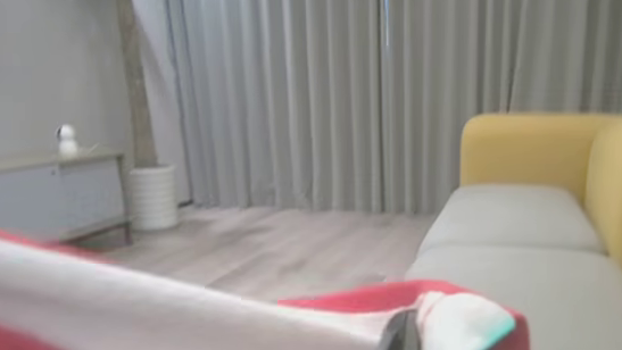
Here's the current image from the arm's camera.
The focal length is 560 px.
1. Quick one: depth of the low cabinet at (15, 190)?
Somewhere near 2.6 m.
2. Give the depth of the point at (619, 211) relative to the camera.
Approximately 1.5 m.
3. Tell me how far into the scene the point at (456, 264) sits, measured from the camera.
Roughly 1.3 m.
4. depth from camera for the point at (610, 197)
The camera is 1.7 m from the point at (610, 197).
5. Compute the depth of the point at (494, 166) in camera coordinates.
I'd say 2.7 m.
6. Hey, which is nearer the camera, the point at (22, 11) or the point at (545, 173)?
The point at (545, 173), by the look of it.
7. Where along the depth axis is the point at (348, 63), counting from the camera?
Somewhere near 3.9 m.
